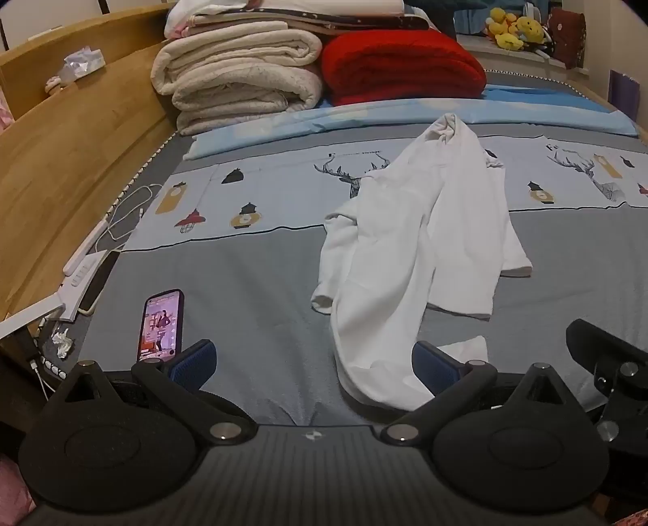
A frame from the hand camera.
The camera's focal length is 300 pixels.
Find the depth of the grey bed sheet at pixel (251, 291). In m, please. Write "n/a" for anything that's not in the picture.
approx. 0.451 m

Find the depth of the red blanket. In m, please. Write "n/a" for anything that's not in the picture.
approx. 0.788 m

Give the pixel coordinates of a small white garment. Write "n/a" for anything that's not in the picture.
(421, 243)

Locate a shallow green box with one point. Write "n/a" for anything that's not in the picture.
n/a

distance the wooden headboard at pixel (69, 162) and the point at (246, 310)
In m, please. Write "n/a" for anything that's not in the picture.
approx. 0.673 m

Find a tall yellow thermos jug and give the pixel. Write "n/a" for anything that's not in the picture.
n/a

